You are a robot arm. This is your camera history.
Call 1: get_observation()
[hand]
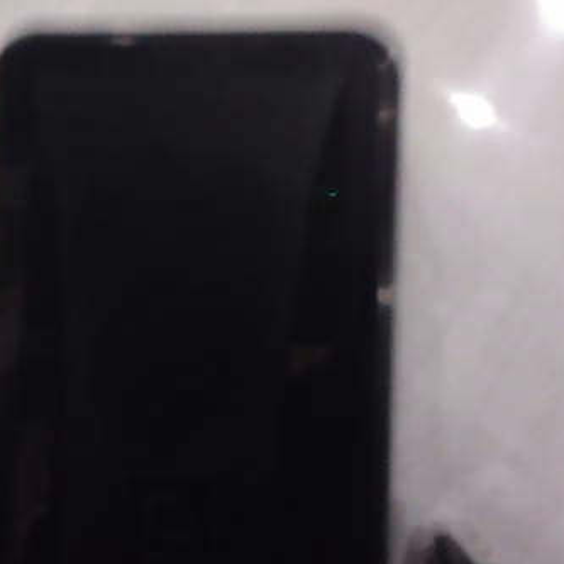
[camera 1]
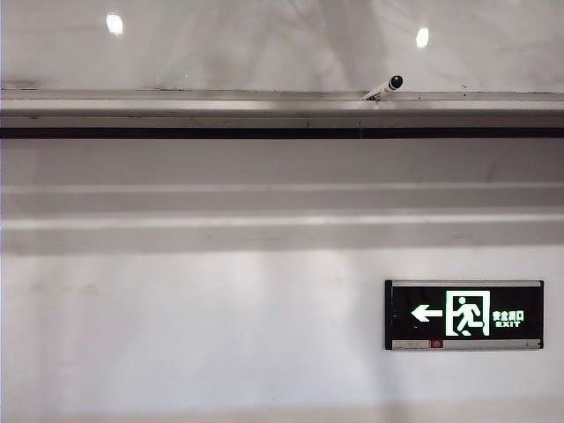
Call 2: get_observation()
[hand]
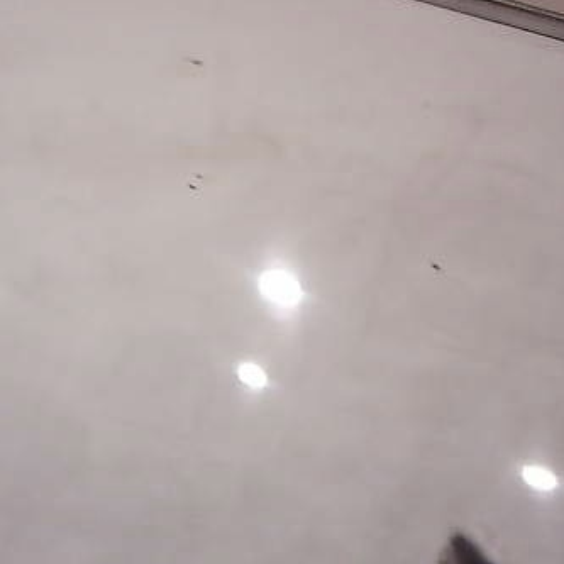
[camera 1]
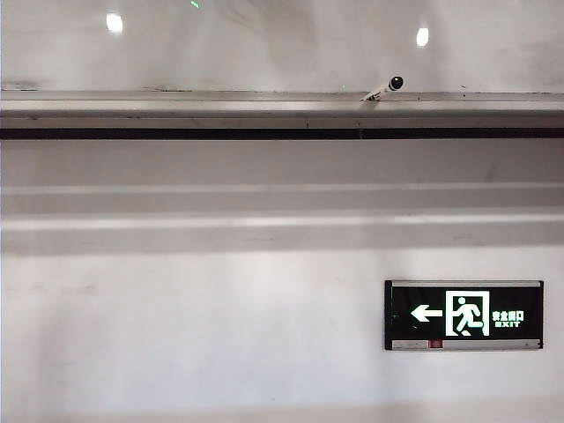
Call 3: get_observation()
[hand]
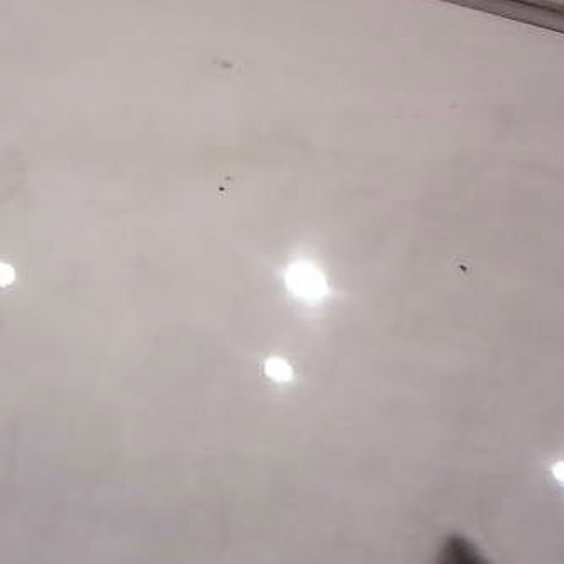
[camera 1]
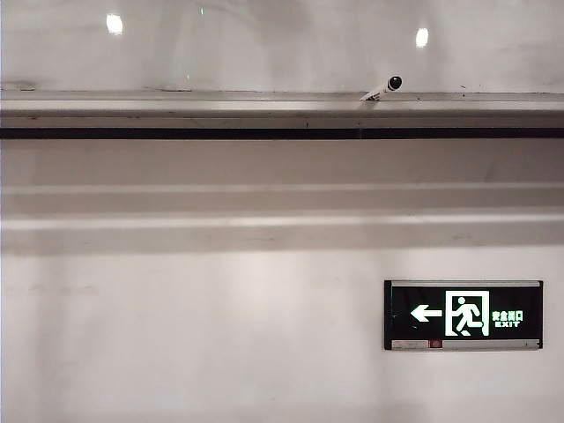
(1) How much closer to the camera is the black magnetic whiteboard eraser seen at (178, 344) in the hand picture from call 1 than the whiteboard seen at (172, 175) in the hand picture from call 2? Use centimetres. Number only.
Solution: 27.9
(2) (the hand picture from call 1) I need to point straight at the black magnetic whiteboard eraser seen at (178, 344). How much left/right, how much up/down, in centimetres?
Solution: right 0.4 / up 1.3
